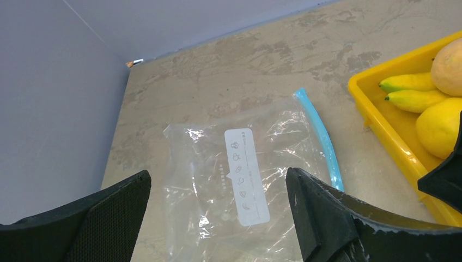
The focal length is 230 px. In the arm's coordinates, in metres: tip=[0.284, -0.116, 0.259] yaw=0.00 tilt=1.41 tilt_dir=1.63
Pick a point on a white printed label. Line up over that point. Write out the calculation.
White printed label: pixel (244, 177)
Going straight down, the gripper lands at: (283, 233)
Gap right in the image ≈ -0.029 m
Gap up in the image ≈ 0.056 m
Image right, in the arm's axes = (cos(yaw), sin(yaw)) = (cos(0.00), sin(0.00)) = (1.000, 0.000)
Image up, in the arm's axes = (-sin(yaw), cos(yaw)) = (0.000, 1.000)
Move = gap right · image right + gap up · image up = -0.029 · (1.000, 0.000) + 0.056 · (0.000, 1.000) = (-0.029, 0.056) m
New position = tip + move = (0.284, -0.116) + (-0.029, 0.056) = (0.255, -0.060) m
Length of the move = √((-0.029)² + 0.056²) = 0.063 m
Already lined up (within 0.02 m)? 0.063 ≥ 0.02, so no
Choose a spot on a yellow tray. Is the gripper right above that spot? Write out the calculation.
Yellow tray: pixel (405, 144)
Going straight down, the gripper lands at: (283, 233)
Gap right in the image ≈ 0.170 m
Gap up in the image ≈ 0.080 m
Image right, in the arm's axes = (cos(yaw), sin(yaw)) = (cos(0.00), sin(0.00)) = (1.000, 0.000)
Image up, in the arm's axes = (-sin(yaw), cos(yaw)) = (0.000, 1.000)
Move = gap right · image right + gap up · image up = 0.170 · (1.000, 0.000) + 0.080 · (0.000, 1.000) = (0.170, 0.080) m
New position = tip + move = (0.284, -0.116) + (0.170, 0.080) = (0.454, -0.036) m
Length of the move = √(0.170² + 0.080²) = 0.188 m
Lined up (within 0.02 m)? 0.188 ≥ 0.02, so no
